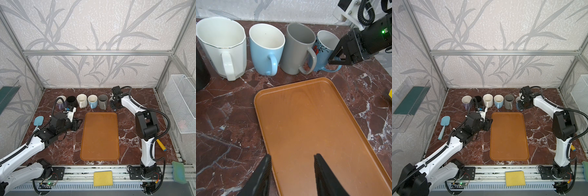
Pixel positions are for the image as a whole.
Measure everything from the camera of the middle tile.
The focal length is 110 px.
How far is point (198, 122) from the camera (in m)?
0.229
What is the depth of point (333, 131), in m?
0.308
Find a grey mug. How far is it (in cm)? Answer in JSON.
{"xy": [298, 49], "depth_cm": 28.0}
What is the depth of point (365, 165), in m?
0.290
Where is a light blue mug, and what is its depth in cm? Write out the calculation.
Pixel: (266, 49)
Edge pixels: (250, 49), (283, 49)
Apparent span = 283 − 250 = 33 px
True span ≈ 7.6 cm
Distance = focal length × true span / apparent span = 110 × 7.6 / 33 = 25.3 cm
